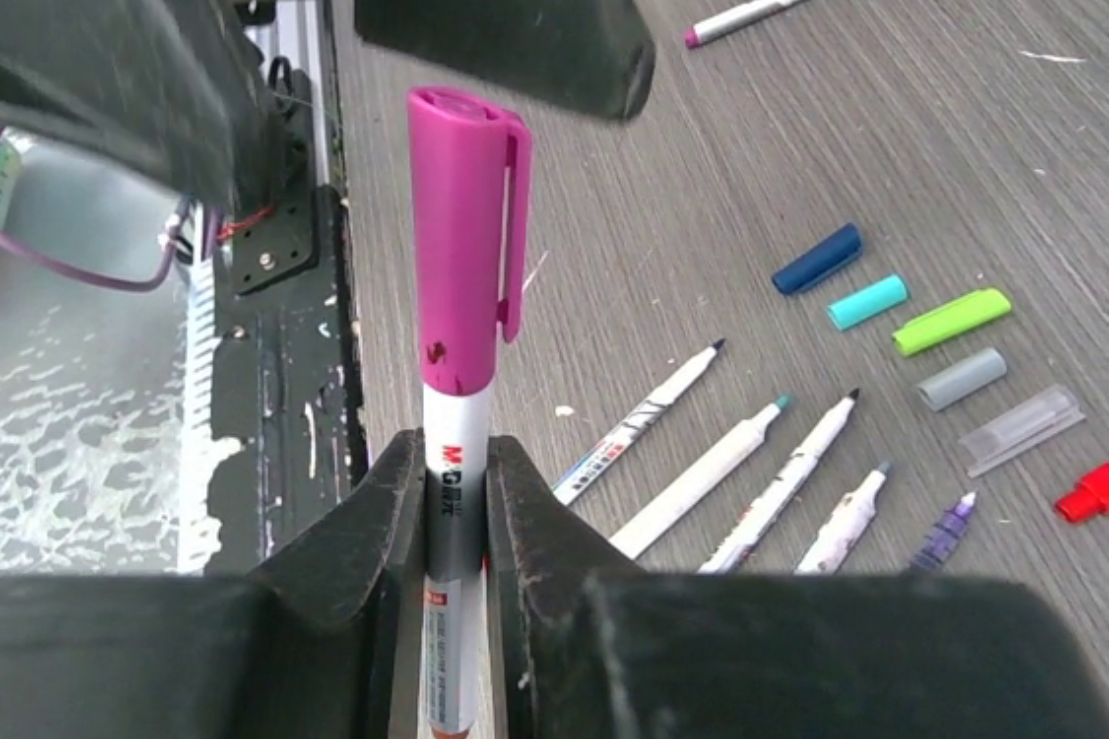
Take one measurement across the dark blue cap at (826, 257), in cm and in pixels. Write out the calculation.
Real size ≈ 4.2 cm
Edge pixels: (778, 290), (859, 235)
Size in the image = sqrt((859 - 778)^2 + (290 - 235)^2) = 98 px
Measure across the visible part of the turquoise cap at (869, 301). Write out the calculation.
Real size ≈ 3.2 cm
Edge pixels: (832, 319), (905, 284)
Size in the image = sqrt((905 - 832)^2 + (319 - 284)^2) = 81 px
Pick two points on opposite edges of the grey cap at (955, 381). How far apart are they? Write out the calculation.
Real size ≈ 3.2 cm
Edge pixels: (924, 399), (1002, 357)
Size in the image = sqrt((1002 - 924)^2 + (399 - 357)^2) = 89 px
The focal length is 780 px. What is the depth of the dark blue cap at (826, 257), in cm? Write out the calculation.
Distance from the camera = focal length * real size / size in the image = 780 * 4.2 / 98 = 33.4 cm
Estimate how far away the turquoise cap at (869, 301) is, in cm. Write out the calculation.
Distance from the camera = focal length * real size / size in the image = 780 * 3.2 / 81 = 30.8 cm
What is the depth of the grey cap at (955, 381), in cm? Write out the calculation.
Distance from the camera = focal length * real size / size in the image = 780 * 3.2 / 89 = 28.0 cm
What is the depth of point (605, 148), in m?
0.443
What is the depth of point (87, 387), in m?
0.579
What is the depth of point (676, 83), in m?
0.437
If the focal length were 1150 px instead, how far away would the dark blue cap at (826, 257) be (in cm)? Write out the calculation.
Distance from the camera = focal length * real size / size in the image = 1150 * 4.2 / 98 = 49.3 cm
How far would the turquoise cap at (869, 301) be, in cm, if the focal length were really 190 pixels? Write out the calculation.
Distance from the camera = focal length * real size / size in the image = 190 * 3.2 / 81 = 7.5 cm
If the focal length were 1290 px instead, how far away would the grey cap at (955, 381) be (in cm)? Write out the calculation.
Distance from the camera = focal length * real size / size in the image = 1290 * 3.2 / 89 = 46.4 cm
